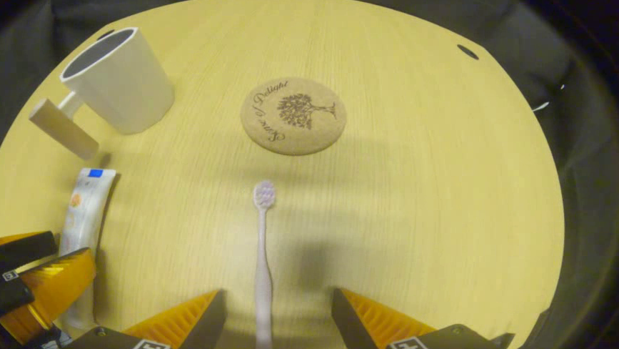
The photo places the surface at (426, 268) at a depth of 168mm.
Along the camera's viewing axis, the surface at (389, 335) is 83mm out.
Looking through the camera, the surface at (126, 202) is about 168mm away.
